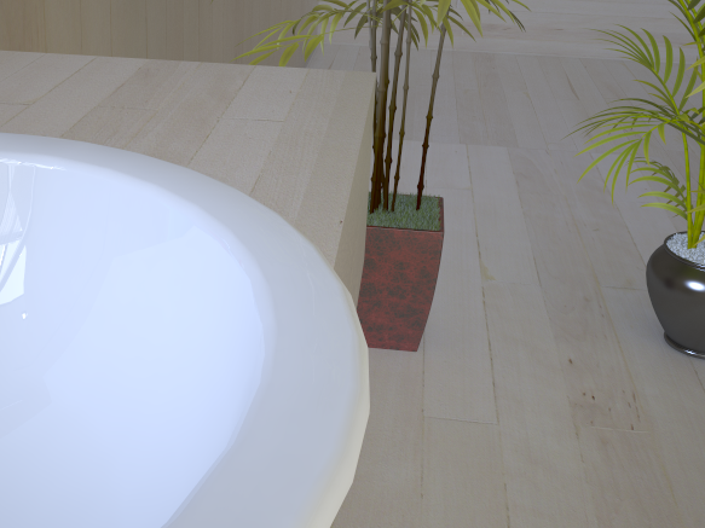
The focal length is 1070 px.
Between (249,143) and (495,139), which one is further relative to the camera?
(495,139)

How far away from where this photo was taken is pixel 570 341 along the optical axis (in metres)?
2.22

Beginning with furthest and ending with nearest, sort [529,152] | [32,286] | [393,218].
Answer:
[529,152], [393,218], [32,286]

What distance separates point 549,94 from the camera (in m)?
5.28

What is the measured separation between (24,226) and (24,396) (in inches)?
4.1

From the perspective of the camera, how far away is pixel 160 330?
555 millimetres

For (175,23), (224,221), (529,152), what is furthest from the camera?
(529,152)

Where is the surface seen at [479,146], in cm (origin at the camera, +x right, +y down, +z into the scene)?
(40, -38, 346)

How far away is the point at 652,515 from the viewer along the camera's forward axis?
5.53 ft

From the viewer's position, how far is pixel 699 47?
78.4 inches

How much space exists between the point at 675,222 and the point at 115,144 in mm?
2425

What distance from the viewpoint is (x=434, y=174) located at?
125 inches

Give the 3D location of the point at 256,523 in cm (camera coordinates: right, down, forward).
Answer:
(-3, 8, 32)

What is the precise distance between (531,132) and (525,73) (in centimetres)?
116

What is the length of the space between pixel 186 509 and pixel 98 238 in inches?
12.3

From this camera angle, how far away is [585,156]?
3423 millimetres

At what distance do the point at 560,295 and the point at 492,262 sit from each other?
210 mm

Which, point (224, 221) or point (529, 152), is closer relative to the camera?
point (224, 221)

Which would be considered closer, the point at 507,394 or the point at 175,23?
the point at 507,394

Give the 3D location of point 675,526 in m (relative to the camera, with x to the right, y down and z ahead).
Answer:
(0.48, 0.39, 1.67)

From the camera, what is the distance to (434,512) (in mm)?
1649

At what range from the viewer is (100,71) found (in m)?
0.88

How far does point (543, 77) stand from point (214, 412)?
535 centimetres
